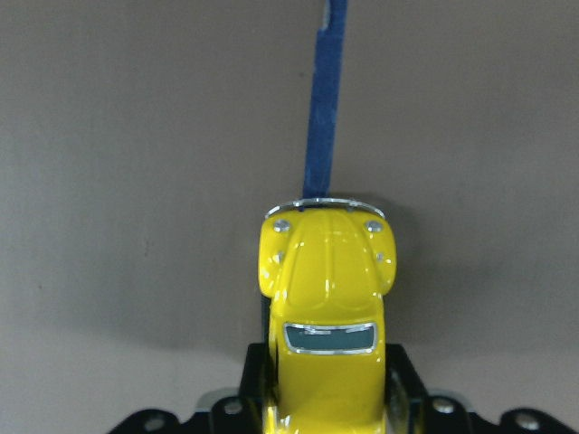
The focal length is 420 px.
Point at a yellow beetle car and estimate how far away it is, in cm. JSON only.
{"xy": [327, 249], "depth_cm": 13.9}
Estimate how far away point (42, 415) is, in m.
0.168
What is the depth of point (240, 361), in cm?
16.8
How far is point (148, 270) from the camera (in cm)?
16.1
